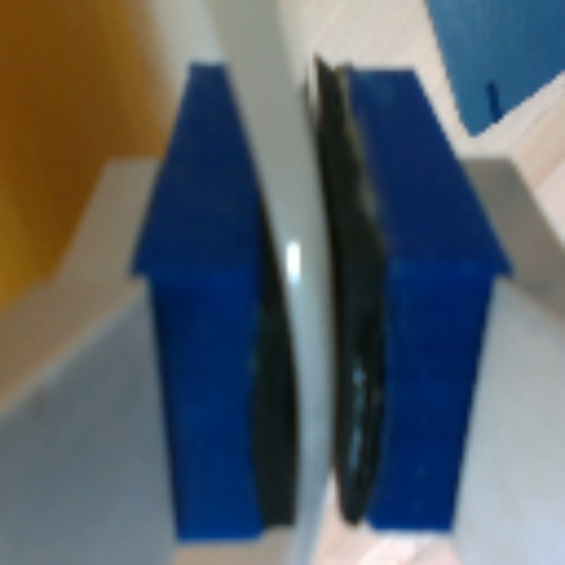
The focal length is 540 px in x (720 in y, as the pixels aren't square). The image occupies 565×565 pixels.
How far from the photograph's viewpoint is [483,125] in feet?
1.359

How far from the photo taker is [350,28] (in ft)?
1.402

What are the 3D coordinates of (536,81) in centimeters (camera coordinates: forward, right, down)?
(40.0, 18.4, -10.9)

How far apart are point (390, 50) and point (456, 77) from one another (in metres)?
0.058

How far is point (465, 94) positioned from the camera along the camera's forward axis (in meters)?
0.409

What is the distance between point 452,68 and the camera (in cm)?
40.3

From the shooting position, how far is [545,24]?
0.384 m

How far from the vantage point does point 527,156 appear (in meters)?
0.424

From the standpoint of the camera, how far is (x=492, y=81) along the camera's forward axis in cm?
40.4

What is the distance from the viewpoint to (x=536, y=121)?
414 mm

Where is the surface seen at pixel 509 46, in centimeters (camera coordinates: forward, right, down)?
(39.4, 16.2, -12.6)

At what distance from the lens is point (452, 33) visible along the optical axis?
39.4 centimetres

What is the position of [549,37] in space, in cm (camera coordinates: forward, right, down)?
(38.7, 18.7, -12.9)
